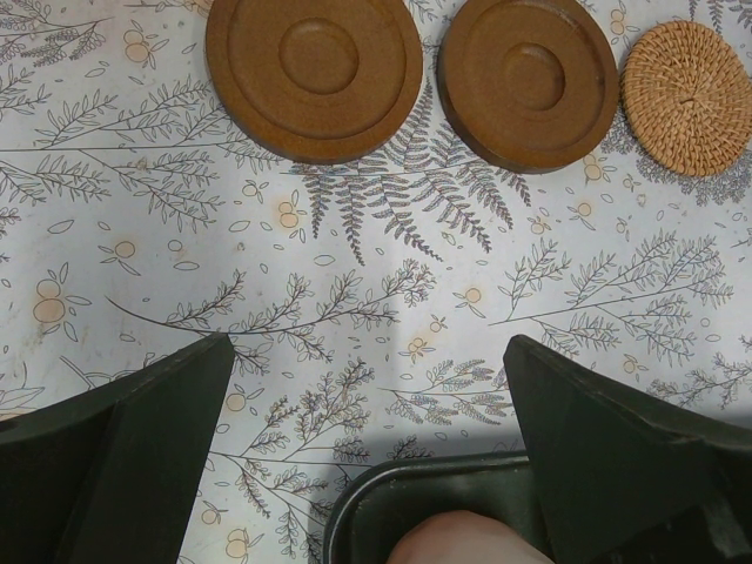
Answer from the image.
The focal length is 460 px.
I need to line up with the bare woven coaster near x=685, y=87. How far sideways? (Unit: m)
Relative to the jaws, the side-to-side position of the bare woven coaster near x=685, y=87 is 0.20m right.
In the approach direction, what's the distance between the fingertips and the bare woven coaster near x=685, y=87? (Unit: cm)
Looking down the gripper's axis, the fingertips are behind the bare woven coaster near x=685, y=87 by 20cm.
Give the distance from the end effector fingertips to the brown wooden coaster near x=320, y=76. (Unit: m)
The distance separating the brown wooden coaster near x=320, y=76 from the fingertips is 0.15m.
